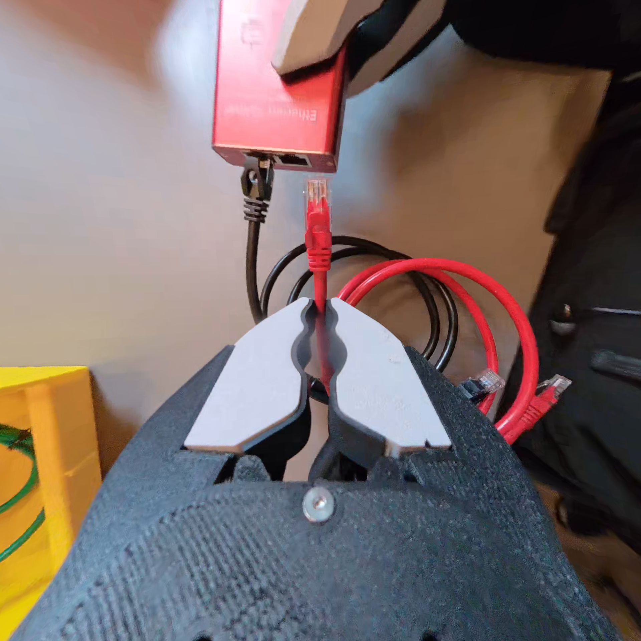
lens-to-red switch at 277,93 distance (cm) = 11
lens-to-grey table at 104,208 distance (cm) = 19
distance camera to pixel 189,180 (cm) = 19
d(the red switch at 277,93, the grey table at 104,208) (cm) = 16
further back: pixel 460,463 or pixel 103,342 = pixel 103,342
